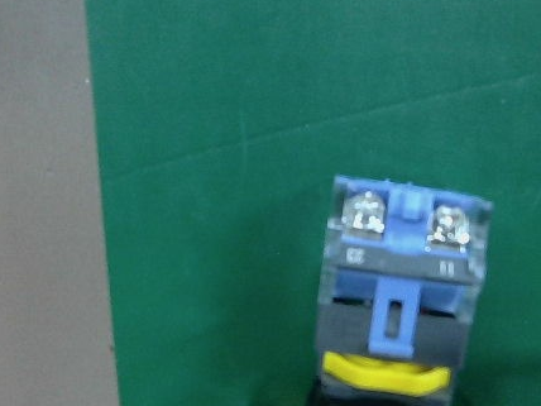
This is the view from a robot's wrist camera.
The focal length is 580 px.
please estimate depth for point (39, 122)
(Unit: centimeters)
Approximately 20.9 centimeters.
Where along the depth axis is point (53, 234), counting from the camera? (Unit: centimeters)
Point (53, 234) sits about 21.4 centimeters away.
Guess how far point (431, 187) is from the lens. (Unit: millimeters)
Its depth is about 129 millimeters.
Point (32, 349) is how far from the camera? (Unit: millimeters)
Looks like 220 millimeters.
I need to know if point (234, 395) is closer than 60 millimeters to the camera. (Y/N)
N.
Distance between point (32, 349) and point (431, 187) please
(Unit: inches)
Just about 6.4 inches.
